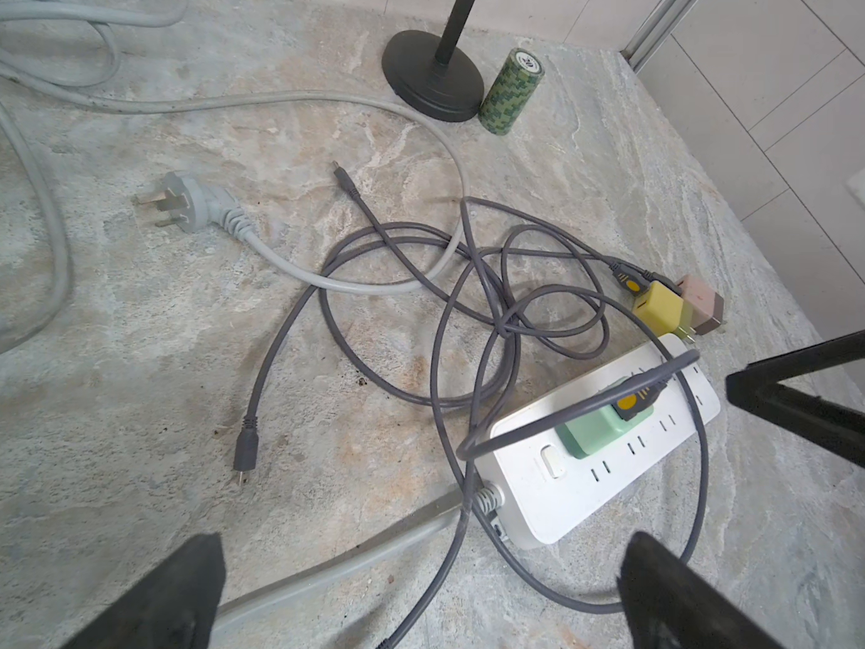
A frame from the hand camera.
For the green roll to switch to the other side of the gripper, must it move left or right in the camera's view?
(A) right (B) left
B
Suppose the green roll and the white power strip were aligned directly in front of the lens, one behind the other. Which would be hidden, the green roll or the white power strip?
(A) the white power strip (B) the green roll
B
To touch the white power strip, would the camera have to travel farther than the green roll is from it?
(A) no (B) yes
A
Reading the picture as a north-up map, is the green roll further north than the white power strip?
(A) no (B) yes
B
